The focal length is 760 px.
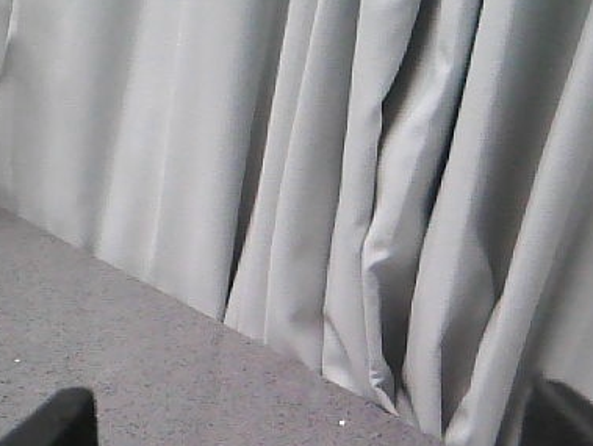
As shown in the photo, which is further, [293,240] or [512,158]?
[293,240]

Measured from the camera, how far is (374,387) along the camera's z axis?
2.180 ft

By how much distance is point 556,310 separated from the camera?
59.3 cm

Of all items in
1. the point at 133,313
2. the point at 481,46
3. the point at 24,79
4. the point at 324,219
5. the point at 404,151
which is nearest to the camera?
the point at 481,46

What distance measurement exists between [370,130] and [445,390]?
8.83 inches

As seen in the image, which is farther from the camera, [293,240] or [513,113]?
[293,240]

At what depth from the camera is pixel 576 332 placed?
0.589 m

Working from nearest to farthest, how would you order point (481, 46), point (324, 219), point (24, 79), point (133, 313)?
point (481, 46) → point (324, 219) → point (133, 313) → point (24, 79)

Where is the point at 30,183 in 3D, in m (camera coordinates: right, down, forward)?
(-0.306, -0.045, 0.895)

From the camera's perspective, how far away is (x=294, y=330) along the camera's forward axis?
71.1 cm

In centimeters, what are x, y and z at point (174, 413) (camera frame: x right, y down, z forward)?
(-9.5, 14.9, 60.2)

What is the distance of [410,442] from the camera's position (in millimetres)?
628

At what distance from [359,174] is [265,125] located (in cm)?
15.0

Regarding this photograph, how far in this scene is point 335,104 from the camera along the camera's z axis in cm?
64.6

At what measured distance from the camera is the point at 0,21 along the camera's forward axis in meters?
0.864

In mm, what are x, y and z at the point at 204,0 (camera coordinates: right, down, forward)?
(-84, -203, 708)

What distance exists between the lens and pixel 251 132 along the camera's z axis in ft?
2.410

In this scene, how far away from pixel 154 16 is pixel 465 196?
390 millimetres

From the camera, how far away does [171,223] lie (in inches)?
30.75

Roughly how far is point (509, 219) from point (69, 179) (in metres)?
0.497

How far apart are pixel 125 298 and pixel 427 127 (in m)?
0.363

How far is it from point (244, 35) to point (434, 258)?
0.272m
